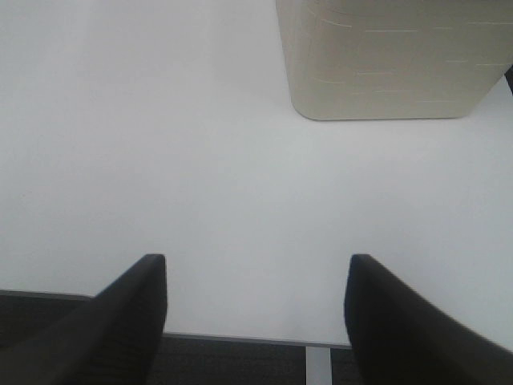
* **vertical TCP jog to the beige bin at pixel <385, 65> in wrist frame:** Up by 3.6 centimetres.
* **the beige bin at pixel <385, 65> horizontal side vs hand:** Right.
* **forward gap from the jaw tips along the tool axis to the beige bin at pixel <385, 65>:** 29.0 centimetres.
